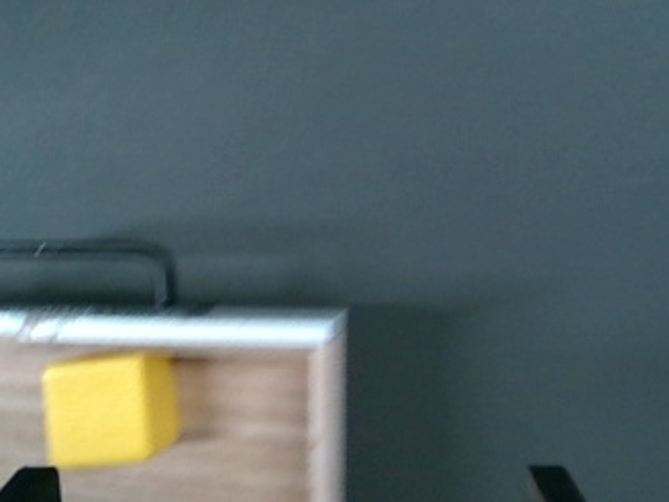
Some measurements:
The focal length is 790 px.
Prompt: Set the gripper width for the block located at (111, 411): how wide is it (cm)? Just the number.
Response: 6.5

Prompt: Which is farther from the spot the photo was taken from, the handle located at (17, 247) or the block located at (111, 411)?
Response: handle

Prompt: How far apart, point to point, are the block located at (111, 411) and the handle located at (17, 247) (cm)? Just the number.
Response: 17.7

